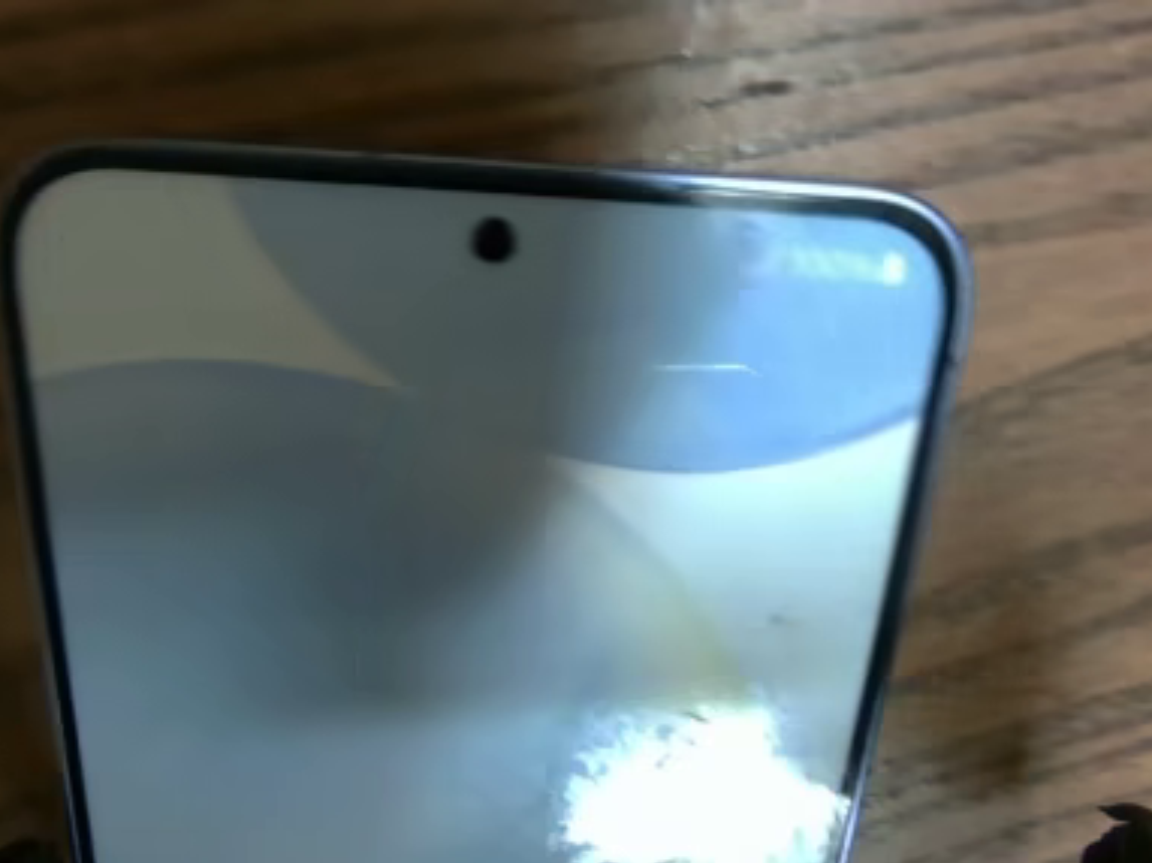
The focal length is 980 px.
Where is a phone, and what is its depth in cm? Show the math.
Pixel: (481, 423)
Edges: (46, 615), (894, 615)
Apparent size = 894 - 46 = 848 px
Actual size ≈ 7.9 cm
Distance = focal length * actual size / apparent size = 980 * 7.9 / 848 = 9.1 cm
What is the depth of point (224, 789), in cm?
9.5
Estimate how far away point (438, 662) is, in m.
0.09
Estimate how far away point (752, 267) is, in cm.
8.0
